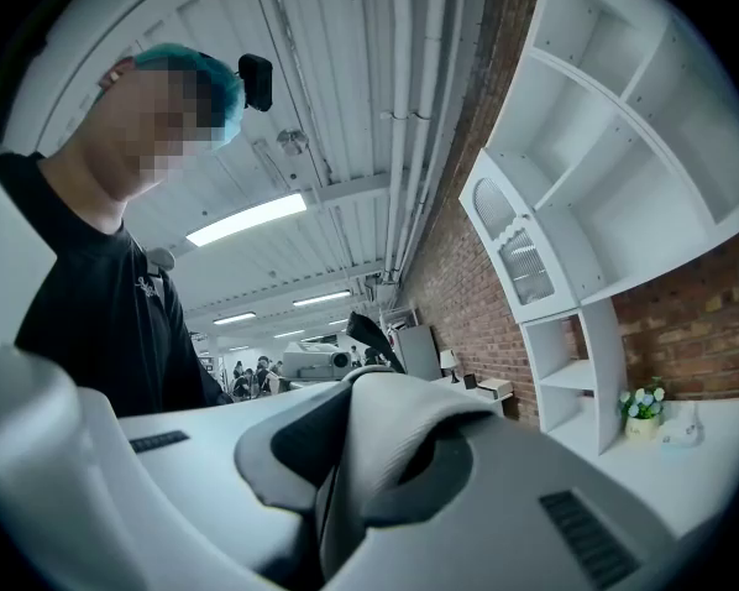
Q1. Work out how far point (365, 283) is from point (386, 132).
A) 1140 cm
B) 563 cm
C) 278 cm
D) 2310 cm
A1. C

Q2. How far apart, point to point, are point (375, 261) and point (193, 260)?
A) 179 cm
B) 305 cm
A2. B

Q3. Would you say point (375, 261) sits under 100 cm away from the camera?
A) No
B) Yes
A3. A

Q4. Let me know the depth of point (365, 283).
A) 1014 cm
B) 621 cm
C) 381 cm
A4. C

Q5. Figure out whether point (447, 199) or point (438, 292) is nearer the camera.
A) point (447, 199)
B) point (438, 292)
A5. A

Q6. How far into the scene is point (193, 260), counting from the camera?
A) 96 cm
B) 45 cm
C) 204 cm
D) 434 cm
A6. C

